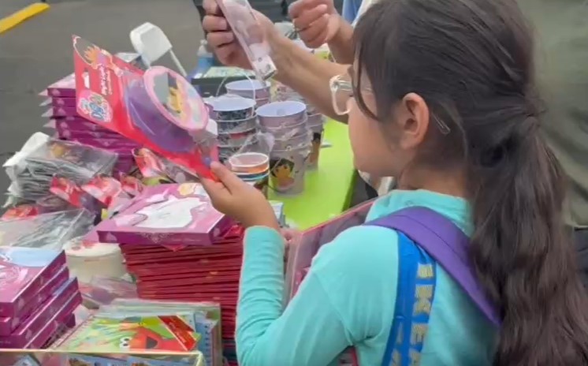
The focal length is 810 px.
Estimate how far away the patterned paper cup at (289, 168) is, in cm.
202.0
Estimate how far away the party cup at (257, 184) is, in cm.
183.3
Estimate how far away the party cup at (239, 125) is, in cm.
199.8
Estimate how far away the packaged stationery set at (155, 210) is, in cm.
148.7
